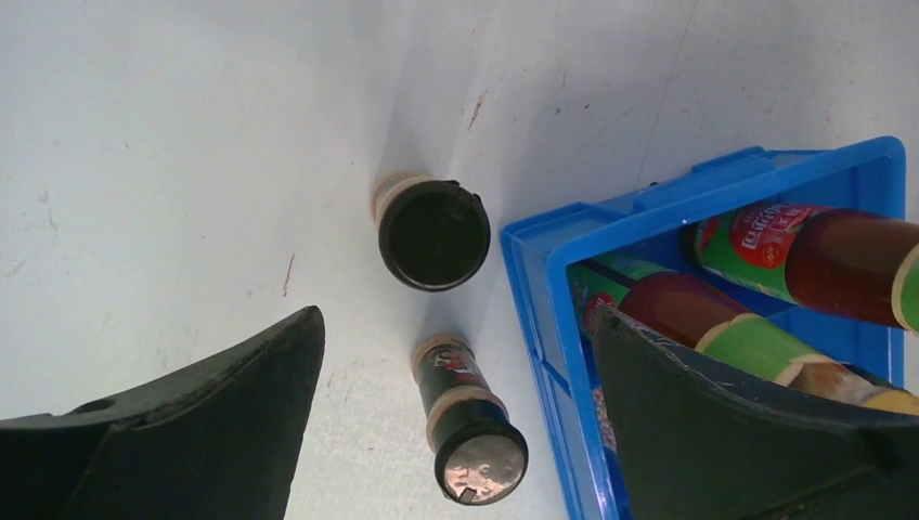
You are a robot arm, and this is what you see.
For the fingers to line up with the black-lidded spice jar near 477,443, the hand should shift 0.3 inches to the right.
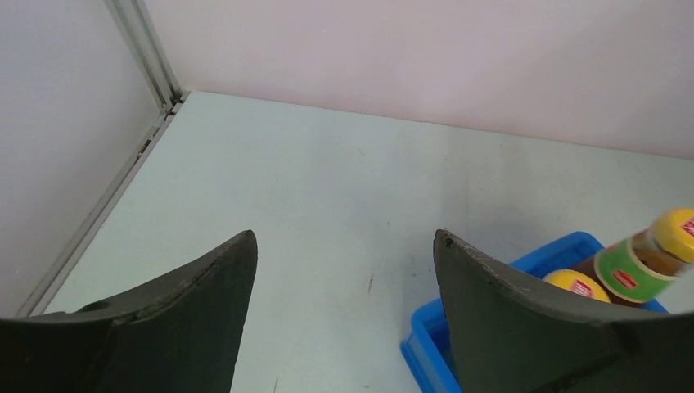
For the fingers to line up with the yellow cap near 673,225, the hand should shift 7.5 inches to the right.
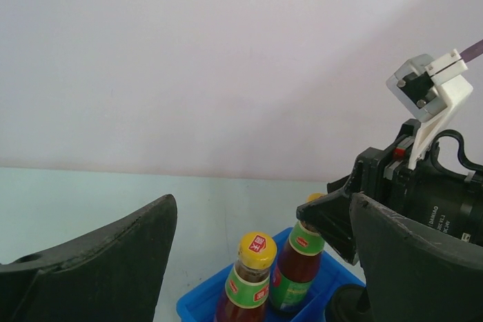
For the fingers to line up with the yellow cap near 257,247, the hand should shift 0.2 inches to the left.
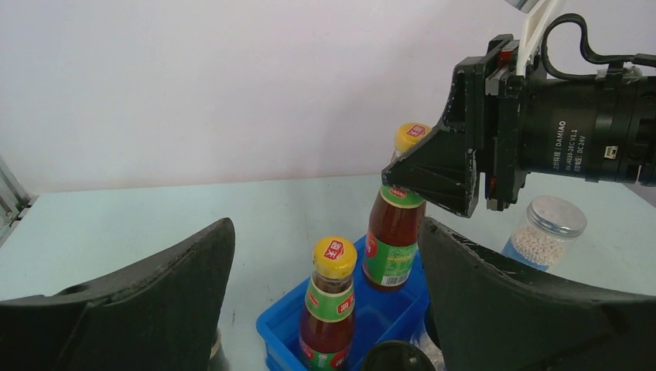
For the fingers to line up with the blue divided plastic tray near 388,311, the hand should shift 3.0 inches to the right.
